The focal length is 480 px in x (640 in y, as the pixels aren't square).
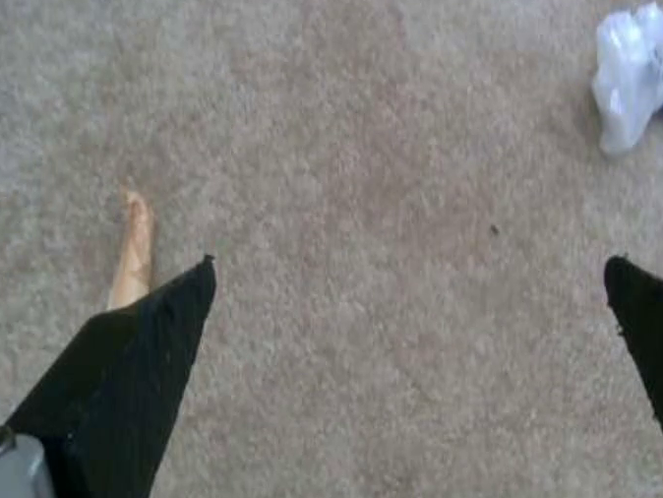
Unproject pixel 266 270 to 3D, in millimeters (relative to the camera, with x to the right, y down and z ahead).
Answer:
(-36, 9, 275)

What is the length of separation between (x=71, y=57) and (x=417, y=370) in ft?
0.87

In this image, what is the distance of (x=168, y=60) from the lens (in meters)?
0.34

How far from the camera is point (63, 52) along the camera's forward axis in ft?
1.06

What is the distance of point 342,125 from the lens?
336 millimetres

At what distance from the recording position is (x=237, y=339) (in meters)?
0.25

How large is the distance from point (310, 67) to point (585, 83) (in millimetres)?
241

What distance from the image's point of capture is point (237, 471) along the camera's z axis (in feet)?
0.73

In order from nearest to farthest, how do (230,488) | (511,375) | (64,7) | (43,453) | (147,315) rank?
(43,453) < (147,315) < (230,488) < (511,375) < (64,7)

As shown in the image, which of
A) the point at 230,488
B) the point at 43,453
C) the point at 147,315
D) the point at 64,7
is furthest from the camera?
the point at 64,7

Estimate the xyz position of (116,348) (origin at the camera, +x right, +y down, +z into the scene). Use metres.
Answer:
(-0.036, 0.013, 0.084)

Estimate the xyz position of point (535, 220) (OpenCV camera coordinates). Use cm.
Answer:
(14.2, -1.5, 31.9)

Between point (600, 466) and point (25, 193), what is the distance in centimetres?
33.4

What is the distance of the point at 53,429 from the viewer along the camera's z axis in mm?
70

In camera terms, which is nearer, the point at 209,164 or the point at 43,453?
the point at 43,453

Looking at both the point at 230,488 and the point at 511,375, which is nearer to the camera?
the point at 230,488

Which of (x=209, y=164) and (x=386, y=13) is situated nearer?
(x=209, y=164)

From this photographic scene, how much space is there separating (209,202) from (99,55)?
0.375 feet

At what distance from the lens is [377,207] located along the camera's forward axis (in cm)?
30.8

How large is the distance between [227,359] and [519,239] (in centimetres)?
19.6

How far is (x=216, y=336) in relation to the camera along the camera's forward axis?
25.2 centimetres

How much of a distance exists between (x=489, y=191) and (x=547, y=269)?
0.188 feet

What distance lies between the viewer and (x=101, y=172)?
0.29 metres
